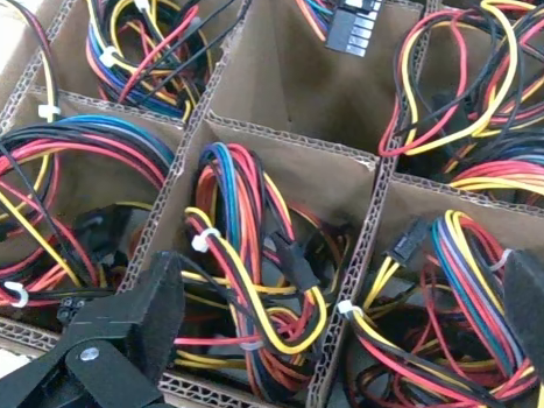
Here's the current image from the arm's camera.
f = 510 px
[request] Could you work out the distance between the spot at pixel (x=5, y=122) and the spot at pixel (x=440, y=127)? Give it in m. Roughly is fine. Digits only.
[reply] 0.18
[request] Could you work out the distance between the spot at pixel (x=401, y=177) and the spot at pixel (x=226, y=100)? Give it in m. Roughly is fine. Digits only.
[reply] 0.09
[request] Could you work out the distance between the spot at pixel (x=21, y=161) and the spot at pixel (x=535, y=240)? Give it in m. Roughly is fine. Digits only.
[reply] 0.21
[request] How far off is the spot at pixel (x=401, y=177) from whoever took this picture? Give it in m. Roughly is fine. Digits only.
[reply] 0.20
